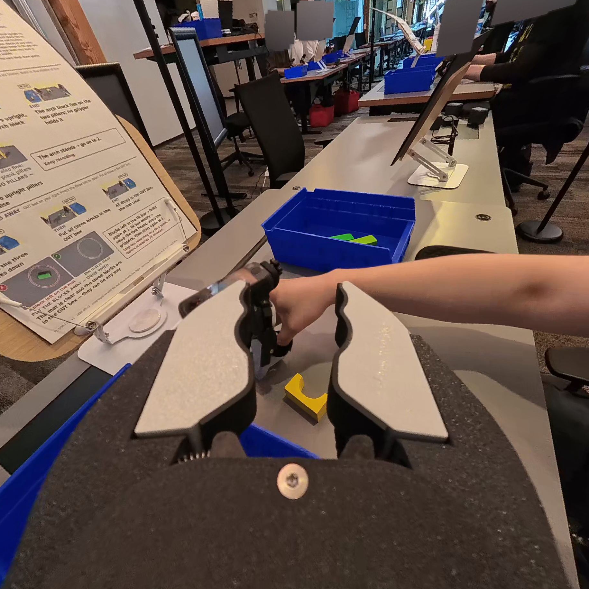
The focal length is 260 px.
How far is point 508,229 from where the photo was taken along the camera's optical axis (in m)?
0.63

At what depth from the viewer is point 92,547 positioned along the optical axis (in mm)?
40

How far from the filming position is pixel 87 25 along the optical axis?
6.892 ft

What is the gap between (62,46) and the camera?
10.520 feet

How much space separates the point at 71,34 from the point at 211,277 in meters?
2.83

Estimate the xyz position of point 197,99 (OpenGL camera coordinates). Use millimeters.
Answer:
(-307, 618, -839)

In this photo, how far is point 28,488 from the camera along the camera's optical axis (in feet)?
0.88

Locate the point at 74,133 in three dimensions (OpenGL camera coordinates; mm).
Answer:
(-306, 224, -367)

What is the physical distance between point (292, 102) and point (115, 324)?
502.8cm

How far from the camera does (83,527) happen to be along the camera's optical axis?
0.04m

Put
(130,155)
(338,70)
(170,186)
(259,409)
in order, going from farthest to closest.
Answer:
(338,70)
(170,186)
(130,155)
(259,409)

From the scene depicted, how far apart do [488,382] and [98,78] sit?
1.18 meters

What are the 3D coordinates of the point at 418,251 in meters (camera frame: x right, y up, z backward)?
(0.293, 0.101, -0.615)

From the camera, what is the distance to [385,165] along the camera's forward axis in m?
1.10

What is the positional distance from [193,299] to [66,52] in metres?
4.77

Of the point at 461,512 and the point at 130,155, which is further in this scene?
the point at 130,155

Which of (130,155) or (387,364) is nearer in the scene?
(387,364)

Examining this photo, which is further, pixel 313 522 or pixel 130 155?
pixel 130 155

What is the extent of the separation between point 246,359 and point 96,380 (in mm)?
515

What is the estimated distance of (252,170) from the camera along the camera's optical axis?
10.087 feet

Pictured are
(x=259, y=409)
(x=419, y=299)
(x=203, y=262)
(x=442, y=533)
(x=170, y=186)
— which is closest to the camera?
(x=442, y=533)

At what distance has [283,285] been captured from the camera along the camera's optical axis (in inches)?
13.98

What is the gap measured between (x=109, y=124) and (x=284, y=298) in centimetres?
38.0
